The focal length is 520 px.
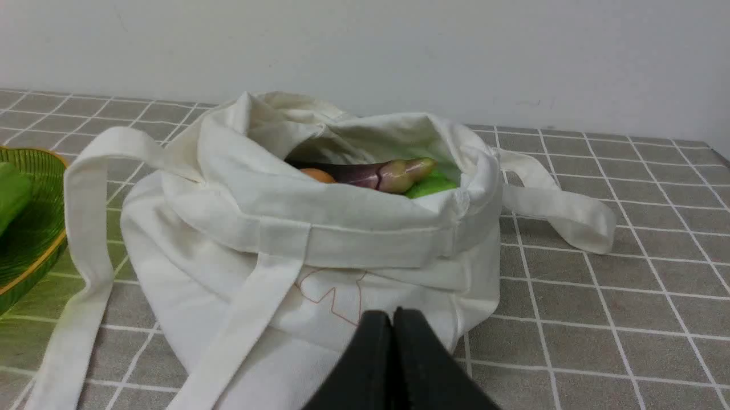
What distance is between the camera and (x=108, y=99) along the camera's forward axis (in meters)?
0.556

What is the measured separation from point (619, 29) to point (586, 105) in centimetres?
8.3

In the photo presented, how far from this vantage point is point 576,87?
0.535m

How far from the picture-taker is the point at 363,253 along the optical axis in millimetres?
259

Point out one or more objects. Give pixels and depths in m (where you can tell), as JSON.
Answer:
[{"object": "slim purple eggplant", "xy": [365, 172], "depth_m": 0.357}, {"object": "white cloth bag", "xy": [320, 233]}, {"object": "small orange round vegetable", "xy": [317, 175]}, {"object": "light green gourd", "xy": [430, 184]}]

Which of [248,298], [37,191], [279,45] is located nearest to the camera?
[248,298]

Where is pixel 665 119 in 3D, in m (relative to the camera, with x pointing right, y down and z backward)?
(0.317, -0.095, -0.549)

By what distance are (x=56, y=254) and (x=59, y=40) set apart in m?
0.308

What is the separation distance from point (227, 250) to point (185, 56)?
34.0 centimetres

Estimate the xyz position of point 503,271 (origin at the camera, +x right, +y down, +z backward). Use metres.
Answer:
(0.097, 0.044, -0.364)

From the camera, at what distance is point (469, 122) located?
571 millimetres

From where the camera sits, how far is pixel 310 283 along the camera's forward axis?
26.0cm

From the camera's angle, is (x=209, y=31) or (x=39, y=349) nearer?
(x=39, y=349)

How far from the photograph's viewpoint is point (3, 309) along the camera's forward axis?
304 millimetres

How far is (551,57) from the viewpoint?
516 mm

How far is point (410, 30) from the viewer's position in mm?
507

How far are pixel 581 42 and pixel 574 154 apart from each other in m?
0.108
